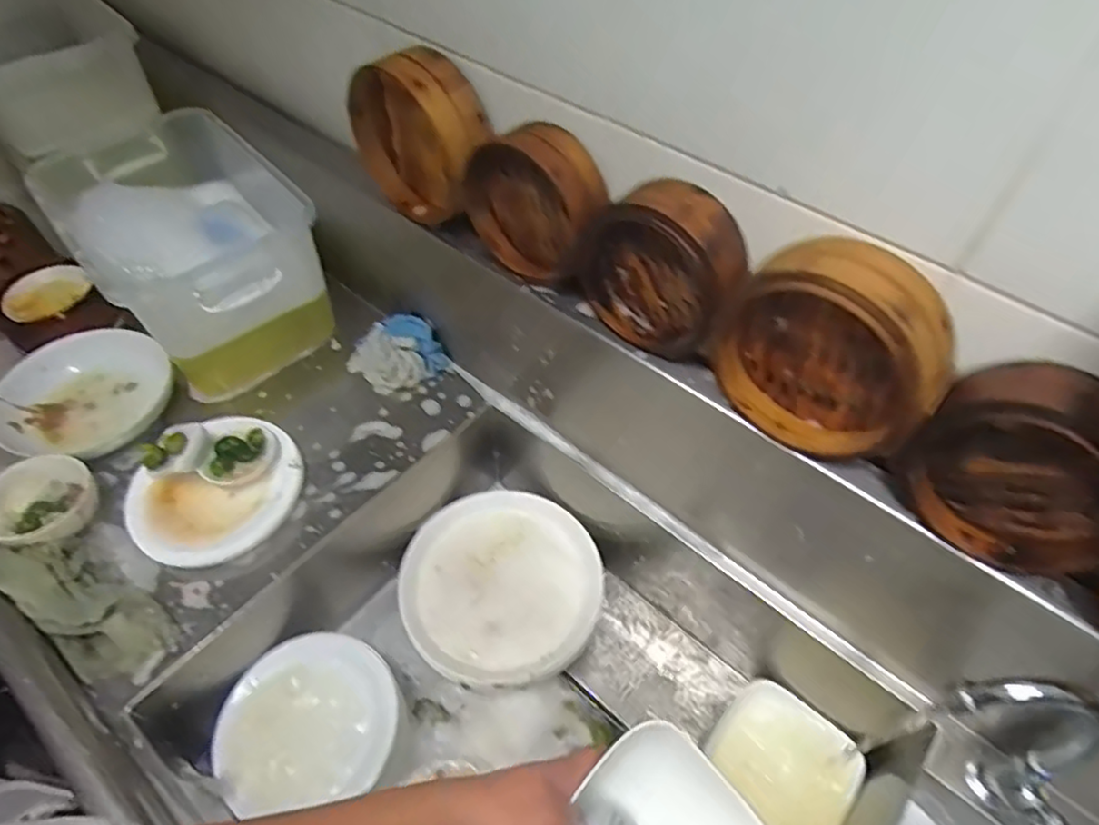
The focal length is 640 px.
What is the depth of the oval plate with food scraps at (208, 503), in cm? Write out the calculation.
Endpoints: (126, 492), (300, 492)
Actual size ≈ 20.3 cm
Size in pixels = 300 - 126 = 174 px
Depth = focal length * actual size / size in pixels = 640 * 20.3 / 174 = 74.7 cm
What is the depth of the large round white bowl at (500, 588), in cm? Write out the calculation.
Endpoints: (396, 588), (604, 588)
Actual size ≈ 26.9 cm
Size in pixels = 604 - 396 = 208 px
Depth = focal length * actual size / size in pixels = 640 * 26.9 / 208 = 82.8 cm
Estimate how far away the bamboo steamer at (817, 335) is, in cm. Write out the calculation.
Endpoints: (712, 348), (954, 347)
Actual size ≈ 18.9 cm
Size in pixels = sqrt((954 - 712)^2 + (348 - 347)^2) = 242 px
Depth = focal length * actual size / size in pixels = 640 * 18.9 / 242 = 50.0 cm
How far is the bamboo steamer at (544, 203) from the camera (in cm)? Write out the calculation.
Endpoints: (567, 130), (497, 260)
Actual size ≈ 14.4 cm
Size in pixels = sqrt((567 - 497)^2 + (260 - 130)^2) = 148 px
Depth = focal length * actual size / size in pixels = 640 * 14.4 / 148 = 62.3 cm
